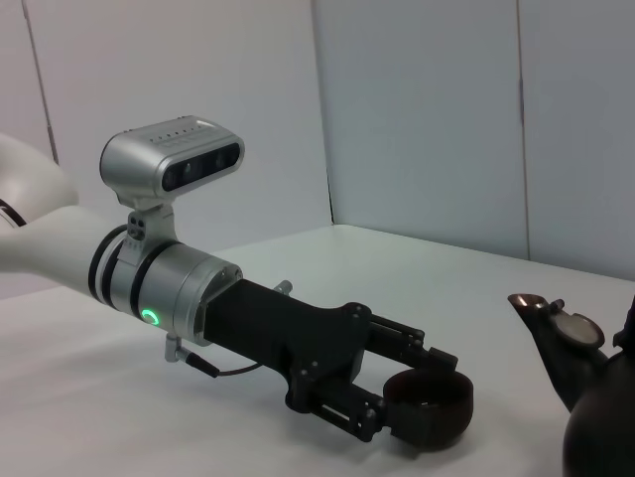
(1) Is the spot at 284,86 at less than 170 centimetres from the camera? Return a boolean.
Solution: True
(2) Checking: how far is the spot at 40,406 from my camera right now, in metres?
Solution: About 0.445 metres.
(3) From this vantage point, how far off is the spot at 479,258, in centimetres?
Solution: About 71.3 centimetres.
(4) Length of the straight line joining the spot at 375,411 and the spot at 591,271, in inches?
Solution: About 15.6 inches.
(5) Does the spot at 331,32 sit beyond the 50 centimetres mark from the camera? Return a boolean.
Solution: True
